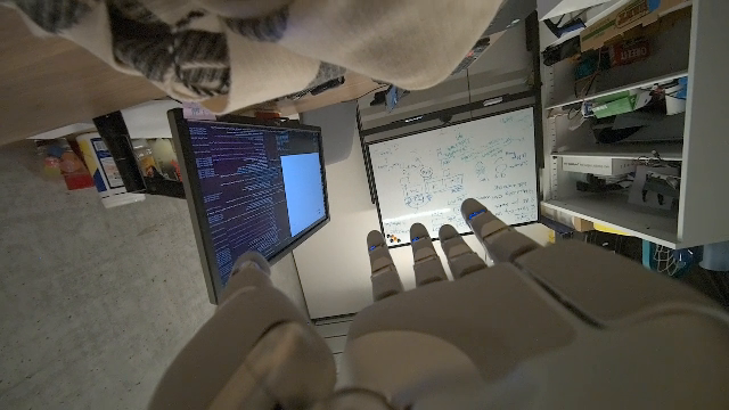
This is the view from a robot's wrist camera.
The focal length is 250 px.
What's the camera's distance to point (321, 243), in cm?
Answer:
238.4 cm.
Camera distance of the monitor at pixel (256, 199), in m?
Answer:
0.673 m.
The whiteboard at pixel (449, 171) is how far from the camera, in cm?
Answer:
186.0 cm.
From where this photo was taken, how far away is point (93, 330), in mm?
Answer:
871 mm.
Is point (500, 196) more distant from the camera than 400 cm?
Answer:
No.
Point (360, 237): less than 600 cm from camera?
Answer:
Yes.
